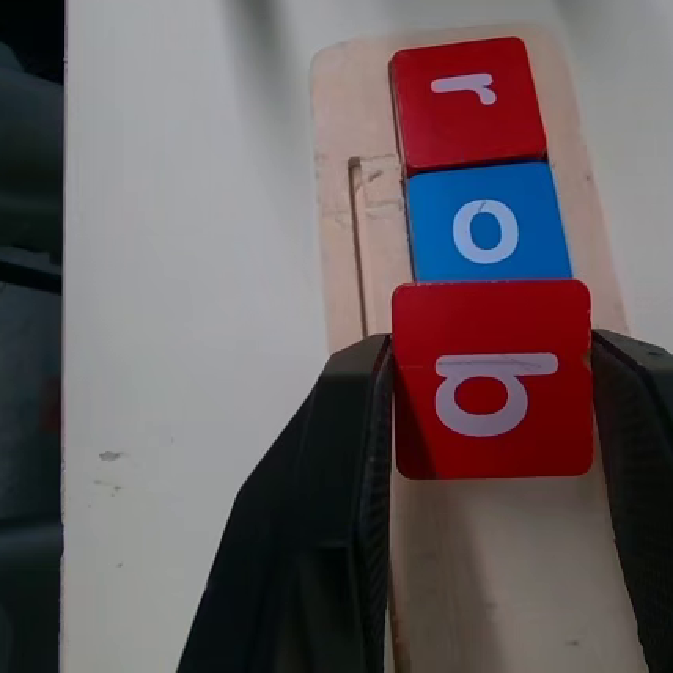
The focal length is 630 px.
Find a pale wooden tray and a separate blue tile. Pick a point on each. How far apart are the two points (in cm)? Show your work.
Pale wooden tray: pixel (507, 582), depth ≈ 11.7 cm
Separate blue tile: pixel (486, 224), depth ≈ 13.0 cm
Gap in the image plane ≈ 6.9 cm
Depth gap = 13.0 - 11.7 = 1.3 cm
Total distance = sqrt(gap in the image plane^2 + depth gap^2) = sqrt(6.9^2 + 1.3^2) = 7.0 cm
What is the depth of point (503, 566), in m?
0.118
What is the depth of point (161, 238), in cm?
14.4
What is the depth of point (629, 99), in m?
0.152
